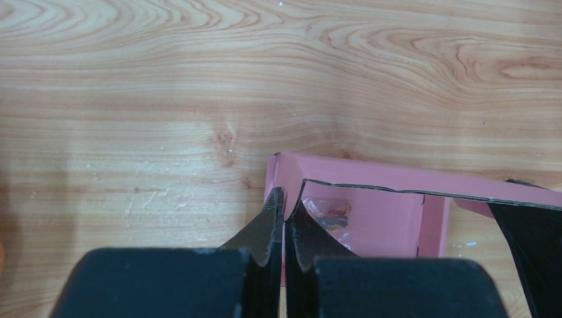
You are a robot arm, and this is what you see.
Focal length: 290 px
In the actual world, the spot at (239, 71) is how far from the box located at (372, 212)? In cm, please. Answer: 14.5 centimeters
What's the spatial distance between the spot at (276, 107) and the spot at (492, 174)? In cm, please. Answer: 18.7 centimeters
Give me the depth of the box located at (372, 212). In cm, please. Answer: 21.5 centimeters
Looking at this photo, what's the depth of the spot at (396, 125)? In cm, please. Answer: 22.7 centimeters
What's the camera depth reading for the spot at (310, 193)? In cm, please. Answer: 20.8 centimeters
